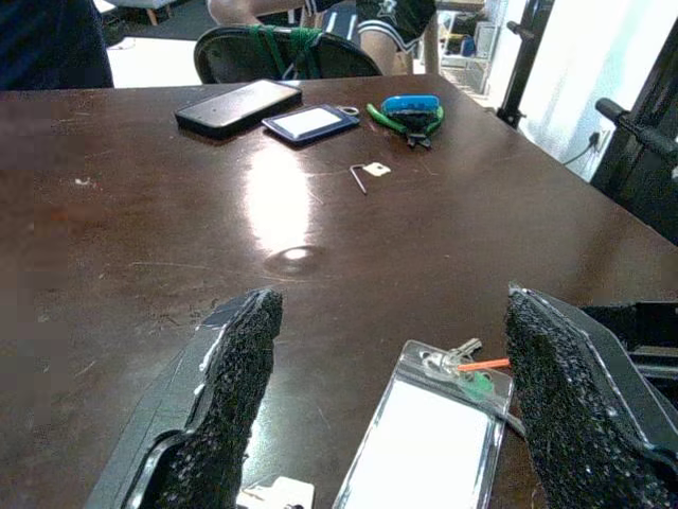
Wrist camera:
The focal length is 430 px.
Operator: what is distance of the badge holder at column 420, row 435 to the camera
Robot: Roughly 22.4 cm.
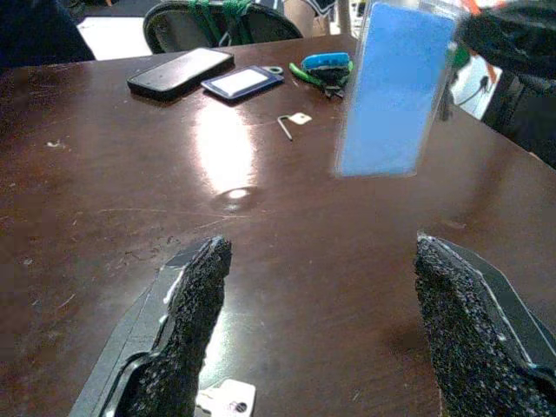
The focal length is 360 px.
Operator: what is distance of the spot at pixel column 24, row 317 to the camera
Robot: Roughly 23.7 cm.
